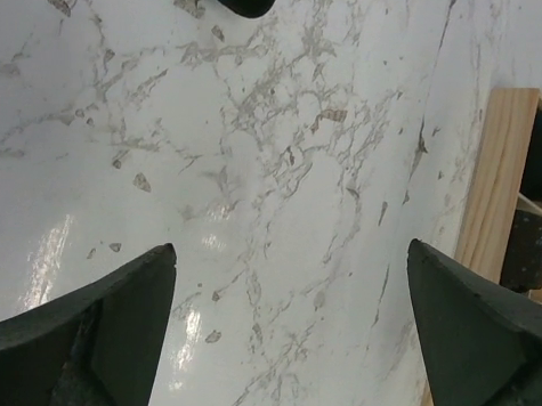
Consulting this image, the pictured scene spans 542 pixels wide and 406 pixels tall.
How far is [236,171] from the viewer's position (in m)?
0.26

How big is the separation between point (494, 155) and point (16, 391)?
0.48m

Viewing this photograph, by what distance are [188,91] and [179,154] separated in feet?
0.11

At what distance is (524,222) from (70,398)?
0.46 metres

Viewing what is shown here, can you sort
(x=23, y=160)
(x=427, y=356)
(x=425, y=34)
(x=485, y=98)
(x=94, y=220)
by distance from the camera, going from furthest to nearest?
1. (x=485, y=98)
2. (x=425, y=34)
3. (x=94, y=220)
4. (x=23, y=160)
5. (x=427, y=356)

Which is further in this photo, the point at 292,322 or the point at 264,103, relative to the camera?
the point at 292,322

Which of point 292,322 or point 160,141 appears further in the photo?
point 292,322

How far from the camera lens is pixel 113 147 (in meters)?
0.21

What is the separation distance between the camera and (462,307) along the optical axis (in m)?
0.10

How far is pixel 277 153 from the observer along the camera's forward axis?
0.28 meters

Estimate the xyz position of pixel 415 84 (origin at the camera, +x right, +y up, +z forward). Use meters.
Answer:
(0.124, 0.101, 0.375)

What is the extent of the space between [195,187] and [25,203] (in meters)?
0.08

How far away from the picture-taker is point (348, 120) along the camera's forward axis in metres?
0.32

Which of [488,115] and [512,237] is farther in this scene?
[488,115]

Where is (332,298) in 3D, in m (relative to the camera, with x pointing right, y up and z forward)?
(0.047, -0.073, 0.340)

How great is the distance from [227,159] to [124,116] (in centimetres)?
6.3

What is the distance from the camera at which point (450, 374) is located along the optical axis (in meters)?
0.11

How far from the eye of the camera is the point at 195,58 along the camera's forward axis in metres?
0.23

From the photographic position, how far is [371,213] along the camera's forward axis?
35.8 cm

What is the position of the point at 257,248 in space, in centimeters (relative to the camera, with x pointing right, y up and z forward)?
(-0.8, -2.8, 28.2)

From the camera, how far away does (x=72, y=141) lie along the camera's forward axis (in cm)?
20.1

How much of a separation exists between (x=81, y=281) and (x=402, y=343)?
0.31 meters

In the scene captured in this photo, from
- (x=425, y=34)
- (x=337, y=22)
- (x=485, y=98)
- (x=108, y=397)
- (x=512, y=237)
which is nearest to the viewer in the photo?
(x=108, y=397)
